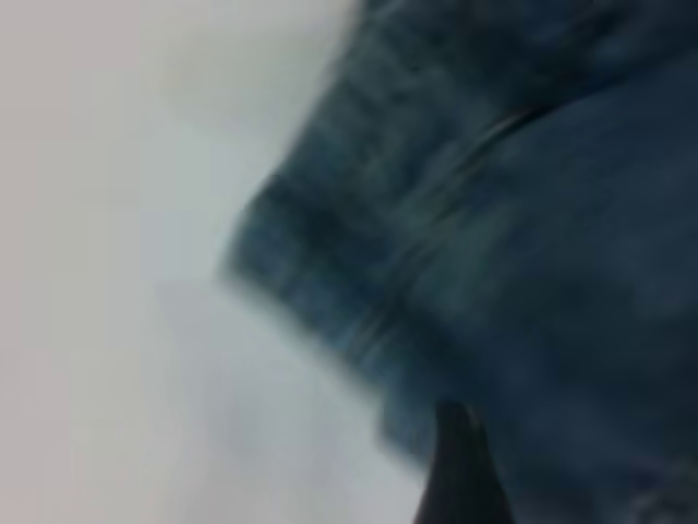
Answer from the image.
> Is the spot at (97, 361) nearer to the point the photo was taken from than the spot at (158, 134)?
No
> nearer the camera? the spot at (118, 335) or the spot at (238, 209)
spot at (238, 209)
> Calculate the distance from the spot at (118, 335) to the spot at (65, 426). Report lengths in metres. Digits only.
0.064
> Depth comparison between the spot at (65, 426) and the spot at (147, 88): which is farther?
spot at (65, 426)
